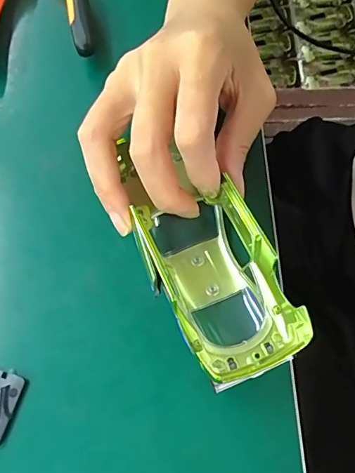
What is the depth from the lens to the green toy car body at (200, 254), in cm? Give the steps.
Edges: (121, 138), (259, 376)
Real size across the view ≈ 13.8 cm
Size in the image = √((259 − 121)² + (376 − 138)²) = 275 px
Focal length ≈ 450 px
Distance = focal length × real size ÷ size in the image = 450 × 13.8 ÷ 275 = 22.6 cm
